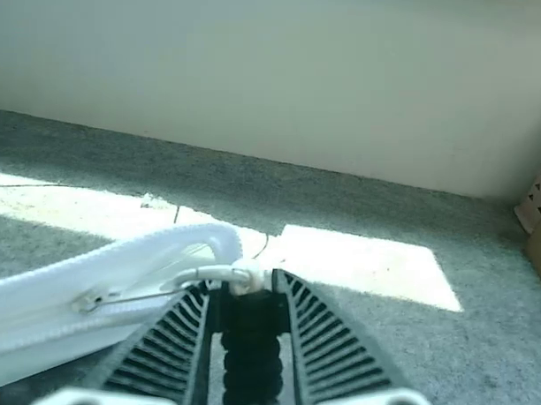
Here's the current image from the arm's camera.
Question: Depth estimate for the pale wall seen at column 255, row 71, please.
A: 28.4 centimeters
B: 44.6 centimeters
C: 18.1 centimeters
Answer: B

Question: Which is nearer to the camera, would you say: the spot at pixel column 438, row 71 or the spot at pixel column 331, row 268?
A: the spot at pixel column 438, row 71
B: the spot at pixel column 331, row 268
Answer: B

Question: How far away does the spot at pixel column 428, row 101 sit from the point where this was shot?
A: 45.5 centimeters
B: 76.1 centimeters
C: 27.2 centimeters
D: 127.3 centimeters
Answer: A

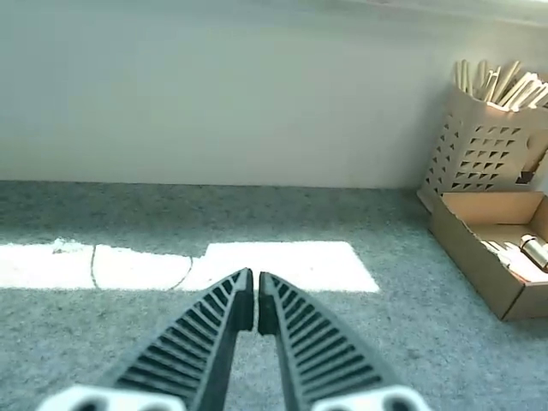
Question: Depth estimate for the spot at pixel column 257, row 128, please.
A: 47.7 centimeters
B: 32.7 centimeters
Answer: A

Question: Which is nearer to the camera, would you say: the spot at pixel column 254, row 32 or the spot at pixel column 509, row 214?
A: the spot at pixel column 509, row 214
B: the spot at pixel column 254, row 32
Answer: B

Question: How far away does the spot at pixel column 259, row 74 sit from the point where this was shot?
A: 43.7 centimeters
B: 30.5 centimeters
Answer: A

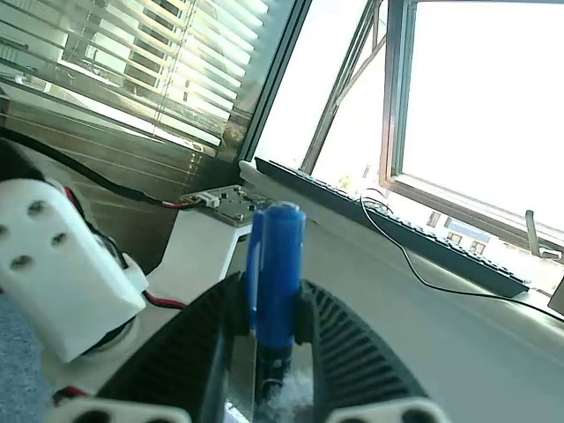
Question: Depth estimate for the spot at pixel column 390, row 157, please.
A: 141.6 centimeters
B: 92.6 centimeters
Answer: B

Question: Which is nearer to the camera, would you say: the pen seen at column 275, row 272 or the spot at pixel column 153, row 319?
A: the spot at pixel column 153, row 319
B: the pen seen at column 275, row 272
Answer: B

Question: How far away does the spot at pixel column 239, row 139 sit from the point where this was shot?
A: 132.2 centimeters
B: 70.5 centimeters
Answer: B

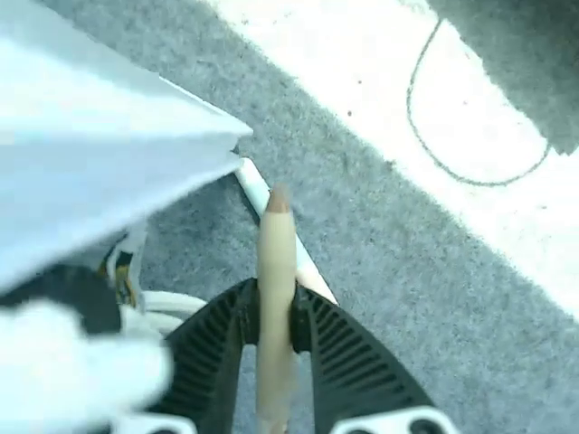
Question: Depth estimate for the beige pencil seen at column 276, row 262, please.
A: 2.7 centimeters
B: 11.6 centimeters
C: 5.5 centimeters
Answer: B

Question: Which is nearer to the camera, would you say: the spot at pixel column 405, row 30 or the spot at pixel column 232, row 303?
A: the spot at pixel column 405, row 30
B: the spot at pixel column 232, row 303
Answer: B

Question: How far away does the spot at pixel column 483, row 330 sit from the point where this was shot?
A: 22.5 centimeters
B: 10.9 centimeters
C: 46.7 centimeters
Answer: A

